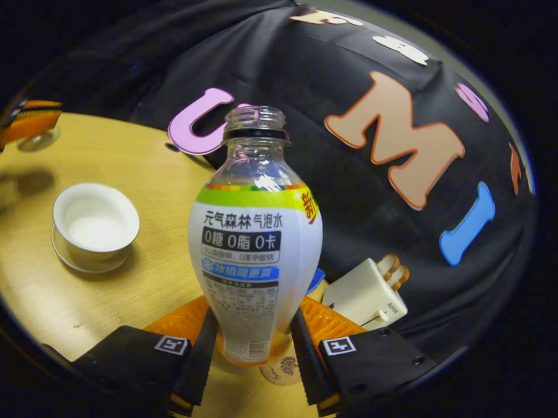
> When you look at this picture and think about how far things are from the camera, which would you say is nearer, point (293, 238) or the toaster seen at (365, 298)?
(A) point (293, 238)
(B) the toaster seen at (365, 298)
(A)
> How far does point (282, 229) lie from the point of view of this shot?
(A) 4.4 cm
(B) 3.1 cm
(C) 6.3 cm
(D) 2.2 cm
(C)
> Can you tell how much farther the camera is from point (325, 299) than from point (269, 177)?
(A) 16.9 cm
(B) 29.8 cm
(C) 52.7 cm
(B)
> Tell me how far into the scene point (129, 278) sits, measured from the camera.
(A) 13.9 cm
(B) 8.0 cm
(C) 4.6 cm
(A)
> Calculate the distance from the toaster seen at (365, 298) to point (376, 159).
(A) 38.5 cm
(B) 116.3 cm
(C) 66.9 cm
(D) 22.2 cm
(A)
